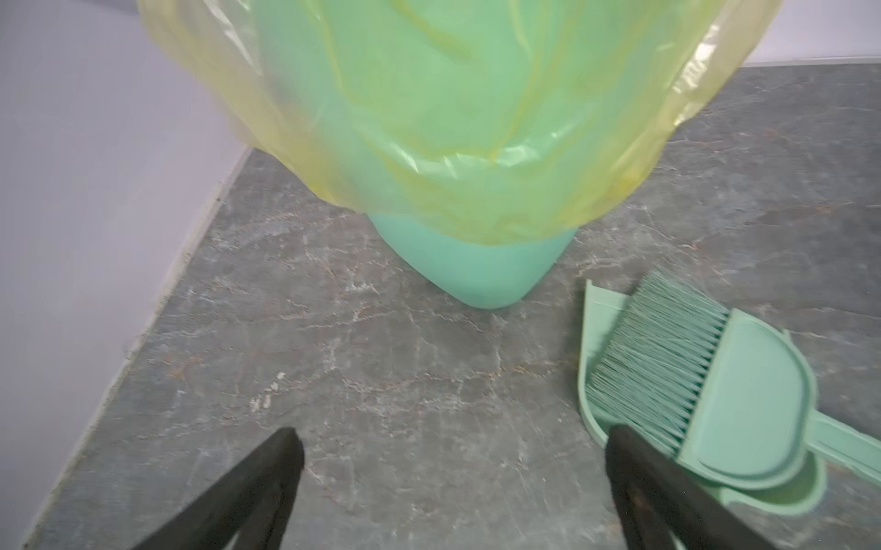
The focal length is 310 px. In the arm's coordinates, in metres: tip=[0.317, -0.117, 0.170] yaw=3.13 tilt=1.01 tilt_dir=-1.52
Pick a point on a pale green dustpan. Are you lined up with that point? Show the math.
Pale green dustpan: pixel (796, 495)
Spot straight below the gripper: (465, 461)
Gap right in the image ≈ 0.201 m
Gap up in the image ≈ -0.020 m
Image right, in the arm's axes = (cos(yaw), sin(yaw)) = (cos(3.13), sin(3.13)) = (-1.000, 0.012)
Image up, in the arm's axes = (-sin(yaw), cos(yaw)) = (-0.012, -1.000)
Move = gap right × image right + gap up × image up = 0.201 × (-1.000, 0.012) + (-0.020) × (-0.012, -1.000) = (-0.201, 0.022) m
New position = tip + move = (0.317, -0.117) + (-0.201, 0.022) = (0.116, -0.095) m
Length of the move = √((-0.201)² + 0.022²) = 0.202 m
Lined up (within 0.02 m)? 0.202 ≥ 0.02, so no
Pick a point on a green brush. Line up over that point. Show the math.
Green brush: pixel (699, 375)
Spot straight below the gripper: (465, 461)
Gap right in the image ≈ 0.181 m
Gap up in the image ≈ 0.051 m
Image right, in the arm's axes = (cos(yaw), sin(yaw)) = (cos(3.13), sin(3.13)) = (-1.000, 0.012)
Image up, in the arm's axes = (-sin(yaw), cos(yaw)) = (-0.012, -1.000)
Move = gap right × image right + gap up × image up = 0.181 × (-1.000, 0.012) + 0.051 × (-0.012, -1.000) = (-0.182, -0.049) m
New position = tip + move = (0.317, -0.117) + (-0.182, -0.049) = (0.135, -0.166) m
Length of the move = √((-0.182)² + (-0.049)²) = 0.188 m
Lined up before moving (within 0.02 m)? 0.188 ≥ 0.02, so no
